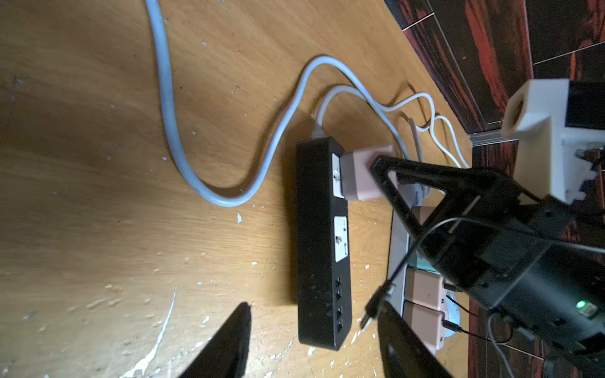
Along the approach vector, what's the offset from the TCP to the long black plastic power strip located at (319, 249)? 7.0 centimeters
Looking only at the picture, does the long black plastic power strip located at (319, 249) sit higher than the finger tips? yes
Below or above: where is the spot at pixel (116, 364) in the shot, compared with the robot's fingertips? below
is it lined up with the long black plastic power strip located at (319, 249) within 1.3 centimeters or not no
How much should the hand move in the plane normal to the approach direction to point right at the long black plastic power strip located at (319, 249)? right: 0.8 centimeters / down: 2.8 centimeters
